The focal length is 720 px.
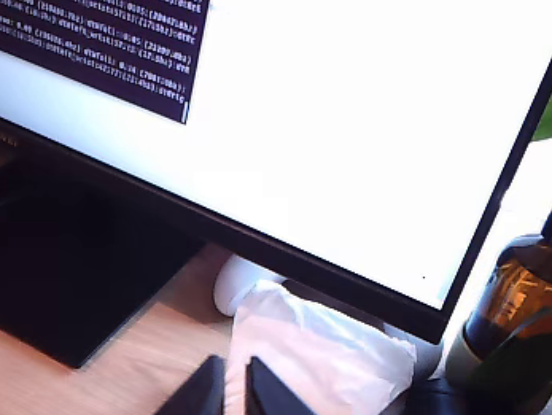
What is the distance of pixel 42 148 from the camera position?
0.419 m

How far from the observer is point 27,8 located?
38.9 cm

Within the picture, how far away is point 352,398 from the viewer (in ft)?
1.336

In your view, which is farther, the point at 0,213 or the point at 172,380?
the point at 0,213

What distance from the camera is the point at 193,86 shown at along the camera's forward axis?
0.365 metres

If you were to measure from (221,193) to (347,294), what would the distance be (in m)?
0.084

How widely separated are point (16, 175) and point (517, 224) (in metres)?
0.389

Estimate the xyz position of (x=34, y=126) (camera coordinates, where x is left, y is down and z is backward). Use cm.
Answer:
(14.2, -4.8, -41.8)

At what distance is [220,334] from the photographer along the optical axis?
1.621 ft

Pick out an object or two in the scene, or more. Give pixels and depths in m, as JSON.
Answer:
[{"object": "crumpled white bag", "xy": [314, 356], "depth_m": 0.414}, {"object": "brown spray bottle", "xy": [540, 293], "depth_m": 0.421}]

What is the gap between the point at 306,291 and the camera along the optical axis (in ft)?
1.550

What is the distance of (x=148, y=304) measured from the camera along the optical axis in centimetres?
50.5

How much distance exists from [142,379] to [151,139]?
157 mm

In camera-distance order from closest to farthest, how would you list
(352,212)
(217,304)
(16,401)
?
(352,212), (16,401), (217,304)

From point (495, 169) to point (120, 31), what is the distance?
0.644ft

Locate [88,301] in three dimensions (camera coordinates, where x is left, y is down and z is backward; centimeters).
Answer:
(12.9, 6.5, -48.7)

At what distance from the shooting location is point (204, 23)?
13.79 inches

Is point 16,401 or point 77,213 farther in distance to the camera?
point 77,213
